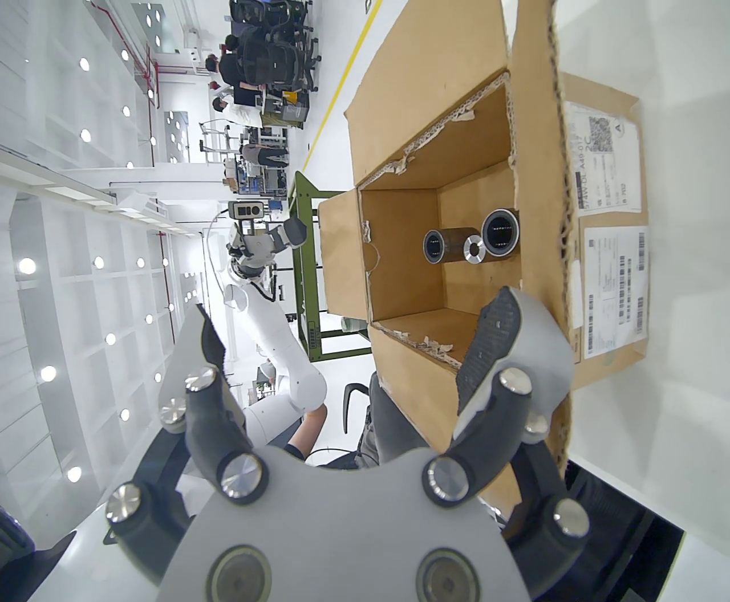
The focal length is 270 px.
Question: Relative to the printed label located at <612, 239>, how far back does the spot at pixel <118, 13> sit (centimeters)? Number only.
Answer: 414.8

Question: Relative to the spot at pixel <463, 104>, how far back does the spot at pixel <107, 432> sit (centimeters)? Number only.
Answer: 452.4

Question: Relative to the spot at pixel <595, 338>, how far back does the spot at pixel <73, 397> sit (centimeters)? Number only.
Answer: 396.8

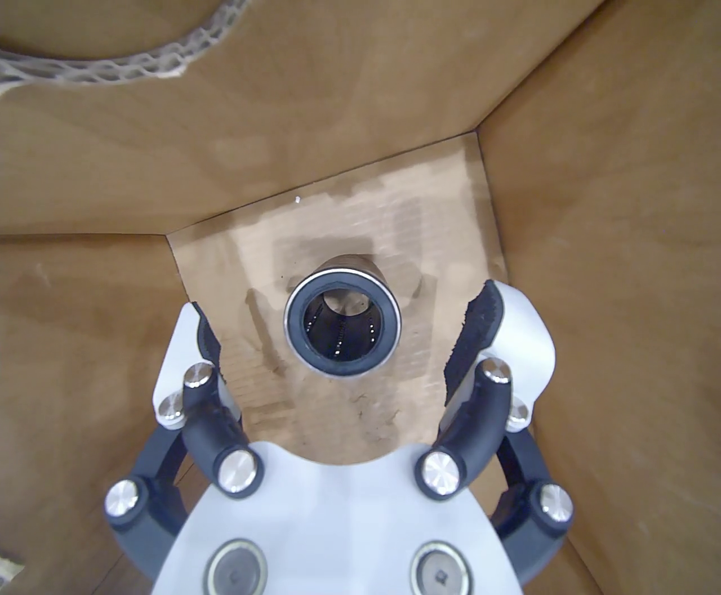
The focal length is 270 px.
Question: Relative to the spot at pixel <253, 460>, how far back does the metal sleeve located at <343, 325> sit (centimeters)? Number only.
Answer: 10.4

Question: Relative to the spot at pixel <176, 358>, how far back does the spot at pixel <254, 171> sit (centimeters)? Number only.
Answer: 3.3

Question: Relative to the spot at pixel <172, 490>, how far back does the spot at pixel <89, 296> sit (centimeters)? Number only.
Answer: 5.3

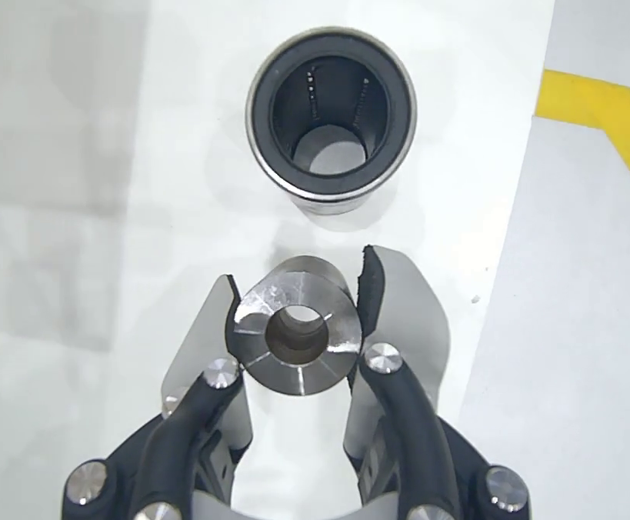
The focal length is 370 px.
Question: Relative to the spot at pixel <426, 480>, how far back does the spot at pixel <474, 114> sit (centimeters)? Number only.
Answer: 10.6

